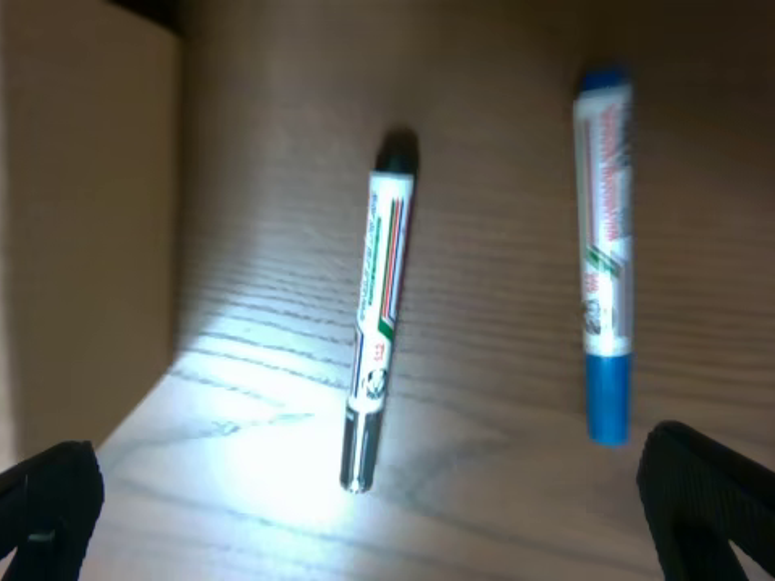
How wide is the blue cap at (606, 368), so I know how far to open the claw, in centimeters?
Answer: 1.5 cm
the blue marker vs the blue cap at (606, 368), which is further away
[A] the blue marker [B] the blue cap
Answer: B
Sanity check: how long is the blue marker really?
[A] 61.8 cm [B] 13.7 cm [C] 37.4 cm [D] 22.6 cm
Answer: B
